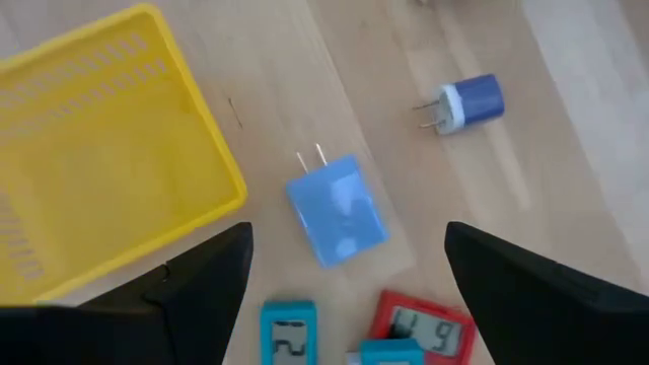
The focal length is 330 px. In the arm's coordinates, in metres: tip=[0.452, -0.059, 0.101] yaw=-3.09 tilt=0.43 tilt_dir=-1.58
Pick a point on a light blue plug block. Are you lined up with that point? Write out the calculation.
Light blue plug block: pixel (337, 212)
Going straight down, the gripper lands at: (338, 222)
Offset right in the picture: about -0.001 m
Offset up in the picture: about 0.006 m
Picture right, in the arm's axes = (cos(yaw), sin(yaw)) = (cos(-3.09), sin(-3.09)) = (-0.999, -0.052)
Picture up, in the arm's axes = (-sin(yaw), cos(yaw)) = (0.052, -0.999)
Move = offset right * picture right + offset up * picture up = -0.001 * (-0.999, -0.052) + 0.006 * (0.052, -0.999) = (0.001, -0.006) m
New position = tip + move = (0.452, -0.059) + (0.001, -0.006) = (0.453, -0.065) m
Length of the move = sqrt(0.001^2 + (-0.006)^2) = 0.006 m
Lined up (within 0.02 m)? 0.006 < 0.02, so yes
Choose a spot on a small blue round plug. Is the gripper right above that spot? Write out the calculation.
Small blue round plug: pixel (469, 104)
Going straight down, the gripper lands at: (338, 222)
Offset right in the picture: about 0.079 m
Offset up in the picture: about 0.071 m
Picture right, in the arm's axes = (cos(yaw), sin(yaw)) = (cos(-3.09), sin(-3.09)) = (-0.999, -0.052)
Picture up, in the arm's axes = (-sin(yaw), cos(yaw)) = (0.052, -0.999)
Move = offset right * picture right + offset up * picture up = 0.079 * (-0.999, -0.052) + 0.071 * (0.052, -0.999) = (-0.075, -0.075) m
New position = tip + move = (0.452, -0.059) + (-0.075, -0.075) = (0.377, -0.134) m
Length of the move = sqrt((-0.075)^2 + (-0.075)^2) = 0.106 m
Lined up (within 0.02 m)? 0.106 >= 0.02, so no
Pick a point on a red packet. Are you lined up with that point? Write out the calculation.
Red packet: pixel (425, 326)
Going straight down, the gripper lands at: (338, 222)
Offset right in the picture: about 0.057 m
Offset up in the picture: about -0.067 m
Picture right, in the arm's axes = (cos(yaw), sin(yaw)) = (cos(-3.09), sin(-3.09)) = (-0.999, -0.052)
Picture up, in the arm's axes = (-sin(yaw), cos(yaw)) = (0.052, -0.999)
Move = offset right * picture right + offset up * picture up = 0.057 * (-0.999, -0.052) + (-0.067) * (0.052, -0.999) = (-0.060, 0.064) m
New position = tip + move = (0.452, -0.059) + (-0.060, 0.064) = (0.392, 0.005) m
Length of the move = sqrt((-0.060)^2 + 0.064^2) = 0.088 m
Lined up (within 0.02 m)? 0.088 >= 0.02, so no
